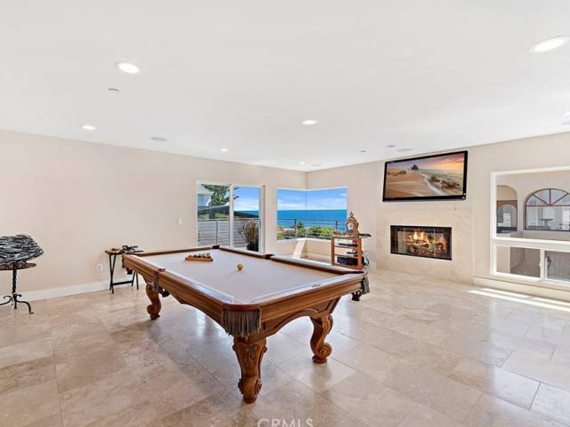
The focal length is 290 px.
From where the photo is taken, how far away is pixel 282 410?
1926mm

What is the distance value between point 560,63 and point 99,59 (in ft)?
11.7

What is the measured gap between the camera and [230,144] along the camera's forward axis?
4.89 meters

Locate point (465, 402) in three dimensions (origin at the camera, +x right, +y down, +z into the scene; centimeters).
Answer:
(124, 131, 211)

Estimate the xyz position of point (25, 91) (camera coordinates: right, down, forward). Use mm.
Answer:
(-2519, -1181, 2581)

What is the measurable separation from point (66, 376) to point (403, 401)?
2606 millimetres

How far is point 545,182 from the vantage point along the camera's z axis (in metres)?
5.97

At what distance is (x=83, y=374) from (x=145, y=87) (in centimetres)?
255

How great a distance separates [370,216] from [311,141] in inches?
119

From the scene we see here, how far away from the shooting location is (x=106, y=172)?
4665 millimetres

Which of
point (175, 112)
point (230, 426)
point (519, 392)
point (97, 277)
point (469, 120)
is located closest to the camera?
point (230, 426)

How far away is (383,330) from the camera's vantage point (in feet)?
10.9

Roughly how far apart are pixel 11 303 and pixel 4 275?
16.3 inches

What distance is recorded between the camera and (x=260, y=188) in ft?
23.9

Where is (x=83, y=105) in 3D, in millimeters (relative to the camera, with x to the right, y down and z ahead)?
(-2204, -1176, 2961)

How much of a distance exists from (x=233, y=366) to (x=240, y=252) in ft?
5.57

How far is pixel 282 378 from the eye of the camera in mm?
2297

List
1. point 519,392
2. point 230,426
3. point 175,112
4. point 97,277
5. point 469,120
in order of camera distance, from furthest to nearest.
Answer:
point 97,277
point 469,120
point 175,112
point 519,392
point 230,426

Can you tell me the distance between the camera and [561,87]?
2893 mm

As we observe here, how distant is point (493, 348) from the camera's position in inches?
116

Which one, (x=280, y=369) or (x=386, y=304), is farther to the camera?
(x=386, y=304)

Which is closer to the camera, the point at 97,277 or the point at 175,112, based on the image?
the point at 175,112

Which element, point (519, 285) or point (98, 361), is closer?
point (98, 361)
